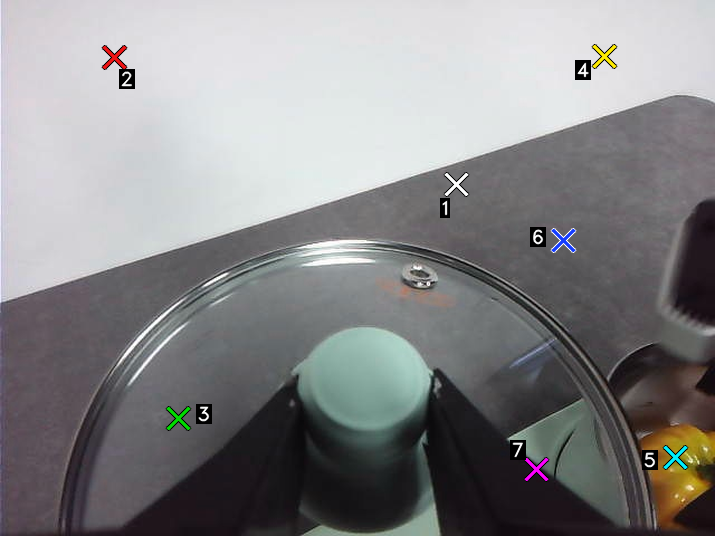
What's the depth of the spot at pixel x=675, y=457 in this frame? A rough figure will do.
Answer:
12 inches
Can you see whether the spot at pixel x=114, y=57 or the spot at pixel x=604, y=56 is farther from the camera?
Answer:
The spot at pixel x=604, y=56
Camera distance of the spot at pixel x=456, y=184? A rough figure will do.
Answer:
27 inches
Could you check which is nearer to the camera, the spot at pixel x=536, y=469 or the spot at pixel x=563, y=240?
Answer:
The spot at pixel x=536, y=469
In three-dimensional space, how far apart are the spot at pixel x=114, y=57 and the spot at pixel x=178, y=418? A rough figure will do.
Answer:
16 inches
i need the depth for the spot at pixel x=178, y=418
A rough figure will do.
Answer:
6 inches
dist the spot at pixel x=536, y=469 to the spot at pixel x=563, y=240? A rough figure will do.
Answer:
23 inches
